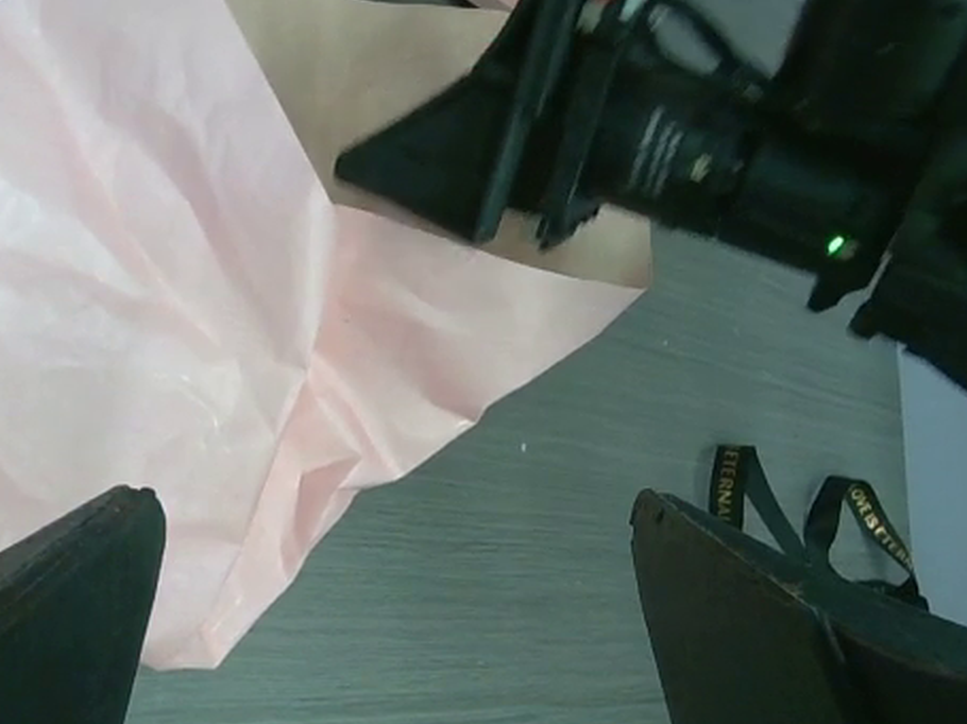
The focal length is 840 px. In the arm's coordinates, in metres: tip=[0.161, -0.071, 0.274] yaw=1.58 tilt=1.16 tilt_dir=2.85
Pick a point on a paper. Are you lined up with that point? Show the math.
Paper: at (52, 266)
Spot straight below the gripper: (59, 536)
Error right in the picture ~ -0.023 m
Error up in the picture ~ 0.101 m
Picture right, in the arm's axes = (cos(yaw), sin(yaw)) = (cos(1.58), sin(1.58)) = (-0.009, 1.000)
Picture up, in the arm's axes = (-sin(yaw), cos(yaw)) = (-1.000, -0.009)
Move = error right * picture right + error up * picture up = -0.023 * (-0.009, 1.000) + 0.101 * (-1.000, -0.009) = (-0.101, -0.024) m
New position = tip + move = (0.161, -0.071) + (-0.101, -0.024) = (0.060, -0.095) m
Distance to move = sqrt((-0.101)**2 + (-0.024)**2) = 0.104 m
Lined up (within 0.02 m)? 0.104 >= 0.02, so no
